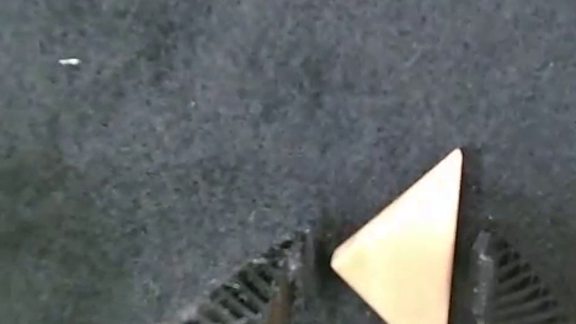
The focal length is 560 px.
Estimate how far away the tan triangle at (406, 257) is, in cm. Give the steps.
True size ≈ 2.6 cm
Edges: (334, 251), (452, 262)
Size in pixels = √((452 - 334)² + (262 - 251)²) = 119 px
Depth = focal length · true size / size in pixels = 560 · 2.6 / 119 = 12.2 cm
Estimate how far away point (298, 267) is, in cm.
11.6
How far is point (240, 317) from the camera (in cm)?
9.8
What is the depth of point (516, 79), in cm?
11.5
